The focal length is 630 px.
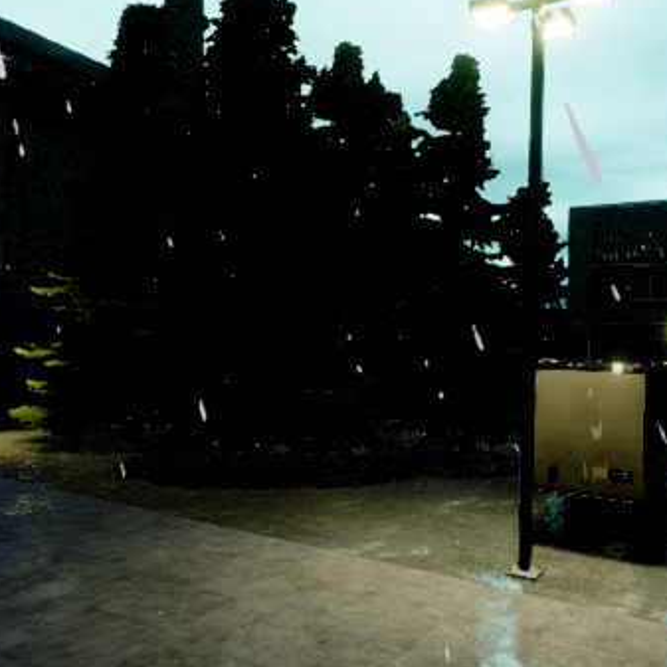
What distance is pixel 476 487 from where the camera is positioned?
17.2 m

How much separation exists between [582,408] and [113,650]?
8.42 meters

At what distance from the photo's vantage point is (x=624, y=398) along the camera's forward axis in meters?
11.0

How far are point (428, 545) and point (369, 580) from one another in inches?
104

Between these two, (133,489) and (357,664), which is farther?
(133,489)

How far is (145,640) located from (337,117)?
1601 centimetres

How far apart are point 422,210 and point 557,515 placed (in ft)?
36.9

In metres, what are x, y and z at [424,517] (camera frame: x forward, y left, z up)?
(14.03, -2.13, -4.10)

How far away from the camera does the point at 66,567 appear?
10.5 m

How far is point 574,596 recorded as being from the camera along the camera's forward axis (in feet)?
30.8

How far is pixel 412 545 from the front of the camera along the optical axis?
39.4ft

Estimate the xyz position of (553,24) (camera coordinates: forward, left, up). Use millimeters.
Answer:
(11196, -4118, 5715)

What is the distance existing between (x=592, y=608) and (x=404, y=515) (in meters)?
5.99

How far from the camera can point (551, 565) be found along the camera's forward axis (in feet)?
35.6

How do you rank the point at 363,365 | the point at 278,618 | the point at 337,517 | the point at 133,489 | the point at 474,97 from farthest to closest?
the point at 474,97 → the point at 363,365 → the point at 133,489 → the point at 337,517 → the point at 278,618

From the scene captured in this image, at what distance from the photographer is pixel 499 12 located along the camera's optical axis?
11.0m

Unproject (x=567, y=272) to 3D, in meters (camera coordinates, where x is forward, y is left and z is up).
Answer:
(28.84, -11.24, 2.92)

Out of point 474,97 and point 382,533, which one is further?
point 474,97

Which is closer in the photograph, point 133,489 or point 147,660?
point 147,660

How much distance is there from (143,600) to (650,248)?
22909 millimetres

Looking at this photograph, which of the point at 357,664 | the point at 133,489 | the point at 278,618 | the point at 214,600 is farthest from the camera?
the point at 133,489

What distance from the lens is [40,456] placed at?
840 inches

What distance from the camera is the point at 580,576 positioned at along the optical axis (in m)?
10.2
